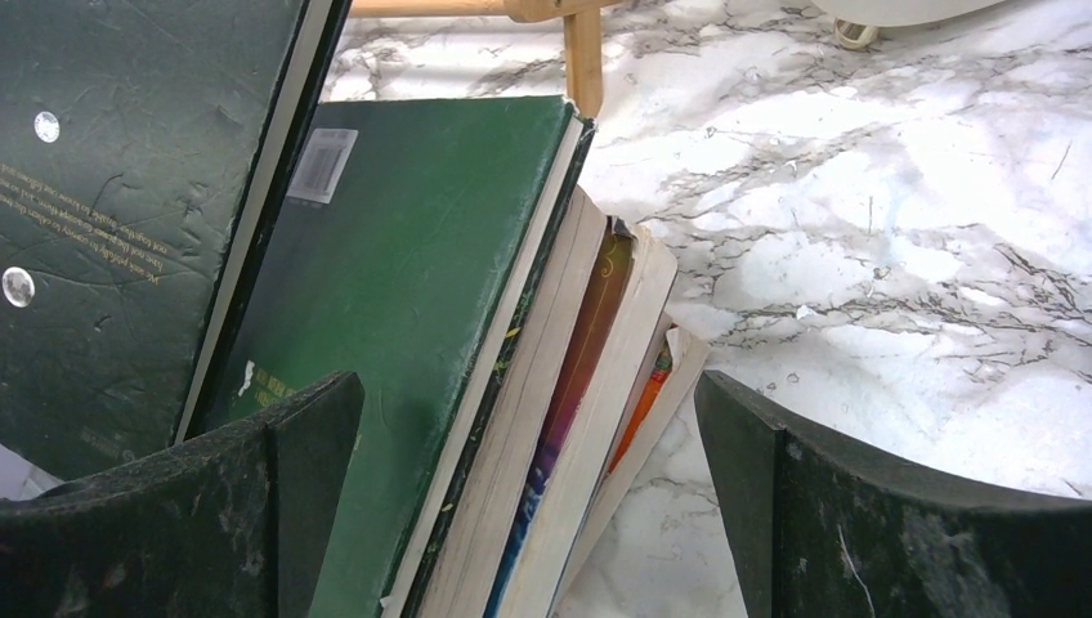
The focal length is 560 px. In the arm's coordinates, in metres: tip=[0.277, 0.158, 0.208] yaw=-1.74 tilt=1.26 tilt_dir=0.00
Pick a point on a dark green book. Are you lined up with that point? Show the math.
Dark green book: at (161, 89)
Spot straight below the gripper: (700, 447)
Error right in the picture ≈ -0.097 m
Error up in the picture ≈ 0.092 m
Picture right, in the arm's axes = (cos(yaw), sin(yaw)) = (cos(-1.74), sin(-1.74)) = (-0.168, -0.986)
Picture up, in the arm's axes = (-sin(yaw), cos(yaw)) = (0.986, -0.168)
Move = error right · picture right + error up · picture up = -0.097 · (-0.168, -0.986) + 0.092 · (0.986, -0.168) = (0.107, 0.080) m
Goal = tip + move = (0.277, 0.158) + (0.107, 0.080) = (0.384, 0.238) m
Length of the move = √(0.107² + 0.080²) = 0.134 m
Lined up (within 0.02 m)? 0.134 ≥ 0.02, so no
